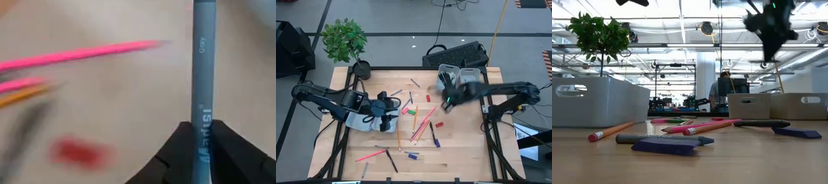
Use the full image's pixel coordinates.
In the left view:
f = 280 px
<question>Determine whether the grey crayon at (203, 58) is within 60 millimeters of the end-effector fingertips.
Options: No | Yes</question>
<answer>Yes</answer>
